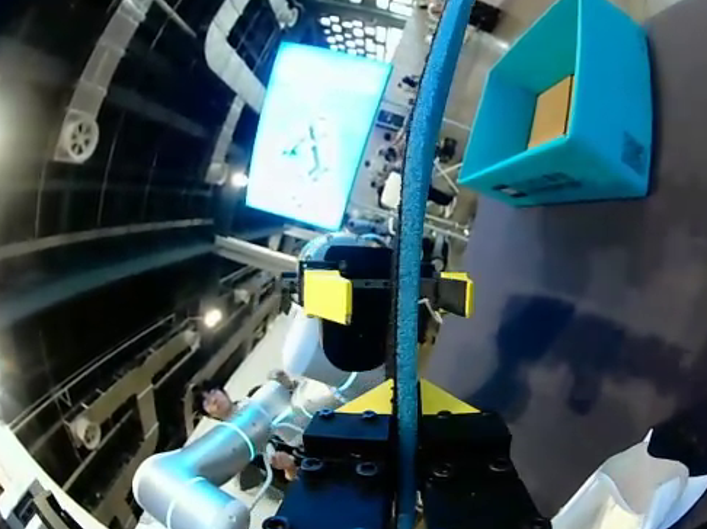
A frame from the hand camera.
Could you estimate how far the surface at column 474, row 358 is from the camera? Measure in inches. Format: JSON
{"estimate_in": 23.0}

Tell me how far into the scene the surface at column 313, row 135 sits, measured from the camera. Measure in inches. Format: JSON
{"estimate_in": 61.9}

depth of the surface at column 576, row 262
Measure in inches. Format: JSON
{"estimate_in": 13.6}

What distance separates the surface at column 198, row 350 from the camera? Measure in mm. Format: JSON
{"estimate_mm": 5870}

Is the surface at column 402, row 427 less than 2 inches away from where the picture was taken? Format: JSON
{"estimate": false}

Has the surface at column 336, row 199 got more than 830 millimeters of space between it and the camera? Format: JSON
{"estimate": true}

